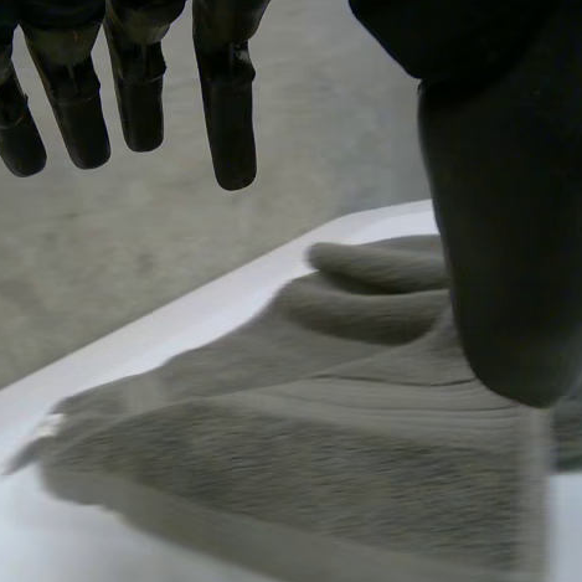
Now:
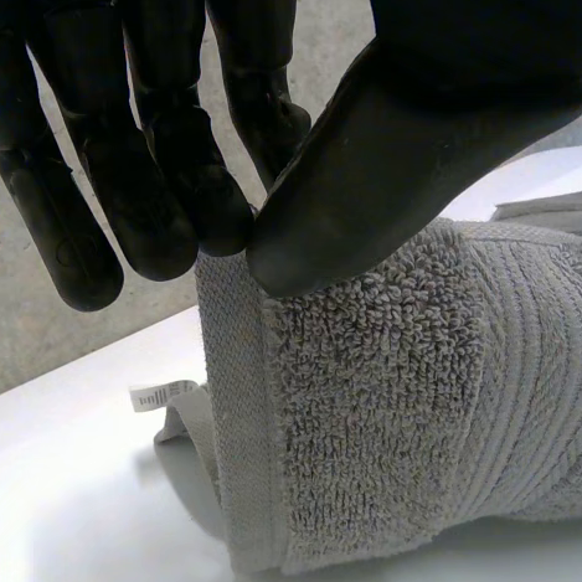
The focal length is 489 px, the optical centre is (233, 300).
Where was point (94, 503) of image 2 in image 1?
out of view
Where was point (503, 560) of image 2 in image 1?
out of view
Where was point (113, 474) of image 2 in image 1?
out of view
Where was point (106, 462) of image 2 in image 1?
out of view
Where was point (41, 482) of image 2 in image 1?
out of view
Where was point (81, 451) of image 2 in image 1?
out of view
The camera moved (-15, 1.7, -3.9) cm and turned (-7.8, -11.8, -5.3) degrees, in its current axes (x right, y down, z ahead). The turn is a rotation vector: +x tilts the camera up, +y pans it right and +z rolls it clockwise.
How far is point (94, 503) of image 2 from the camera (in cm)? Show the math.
Match in image 1: out of view, so can't triangulate
Depth by eye ~ 32.5 cm
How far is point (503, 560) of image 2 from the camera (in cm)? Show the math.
Match in image 1: out of view, so can't triangulate
Depth by eye ~ 20.6 cm
